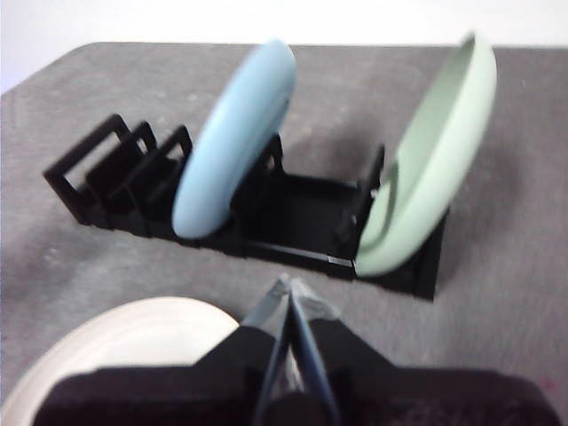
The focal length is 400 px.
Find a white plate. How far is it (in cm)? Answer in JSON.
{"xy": [161, 330], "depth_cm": 34.0}
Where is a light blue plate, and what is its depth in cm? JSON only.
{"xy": [251, 108], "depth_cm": 28.2}
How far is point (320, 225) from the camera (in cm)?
40.7
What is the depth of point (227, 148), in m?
0.28
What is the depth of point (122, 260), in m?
0.42
